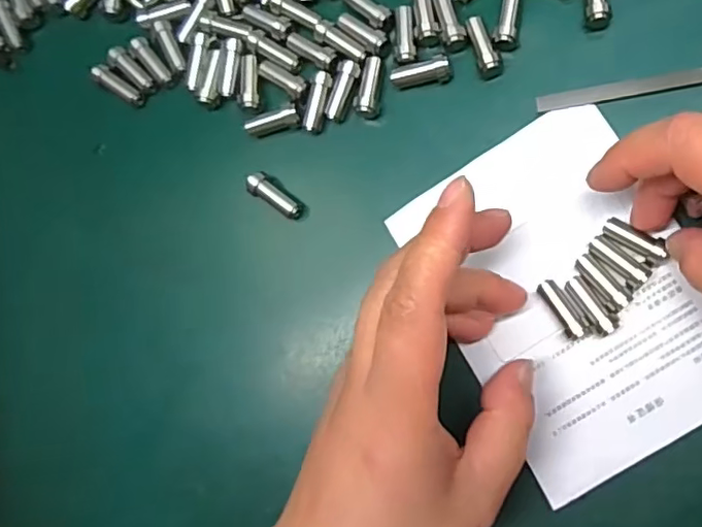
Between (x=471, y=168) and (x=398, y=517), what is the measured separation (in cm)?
14.1

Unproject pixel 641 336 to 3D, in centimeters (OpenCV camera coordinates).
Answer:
(11.9, 3.0, 22.7)

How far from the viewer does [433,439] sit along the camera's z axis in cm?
18.5

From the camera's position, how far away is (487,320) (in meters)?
0.24

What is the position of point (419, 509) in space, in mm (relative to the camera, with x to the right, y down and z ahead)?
(22, 76, 185)

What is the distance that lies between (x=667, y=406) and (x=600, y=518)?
5.2 cm

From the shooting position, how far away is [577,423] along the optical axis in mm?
232

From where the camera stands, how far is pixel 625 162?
0.19 m

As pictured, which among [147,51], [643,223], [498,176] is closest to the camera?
[643,223]

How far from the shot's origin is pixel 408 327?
6.97 inches

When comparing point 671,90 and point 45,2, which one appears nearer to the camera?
point 671,90

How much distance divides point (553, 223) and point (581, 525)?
0.402 ft

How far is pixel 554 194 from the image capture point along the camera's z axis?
244mm

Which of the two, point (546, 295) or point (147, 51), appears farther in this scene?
point (147, 51)

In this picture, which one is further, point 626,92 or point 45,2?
point 45,2

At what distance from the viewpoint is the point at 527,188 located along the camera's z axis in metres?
0.25

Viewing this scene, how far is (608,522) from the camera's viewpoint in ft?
0.74

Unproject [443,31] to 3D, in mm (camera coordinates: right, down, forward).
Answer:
(42, -102, 257)

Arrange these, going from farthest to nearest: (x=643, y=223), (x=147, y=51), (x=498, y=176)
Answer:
(x=147, y=51) > (x=498, y=176) > (x=643, y=223)

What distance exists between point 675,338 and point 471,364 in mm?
84

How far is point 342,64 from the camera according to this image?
274 mm

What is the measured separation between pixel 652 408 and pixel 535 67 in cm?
15.6

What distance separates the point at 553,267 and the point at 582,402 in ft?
0.18
